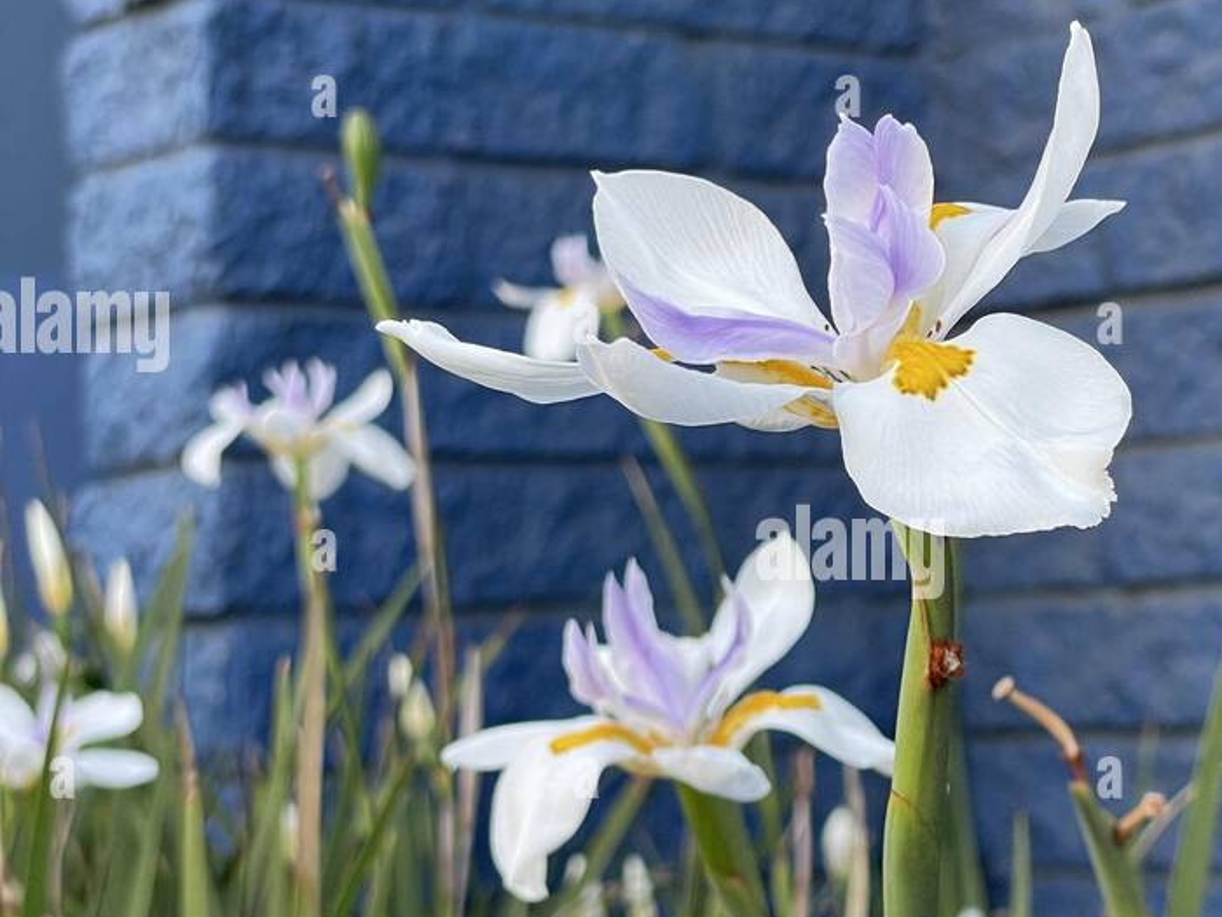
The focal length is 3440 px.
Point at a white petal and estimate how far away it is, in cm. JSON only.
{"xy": [1039, 198], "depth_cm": 35.5}
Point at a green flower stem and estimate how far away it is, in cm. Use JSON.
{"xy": [917, 834], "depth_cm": 34.9}
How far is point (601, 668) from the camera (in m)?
0.494
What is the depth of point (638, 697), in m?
0.492
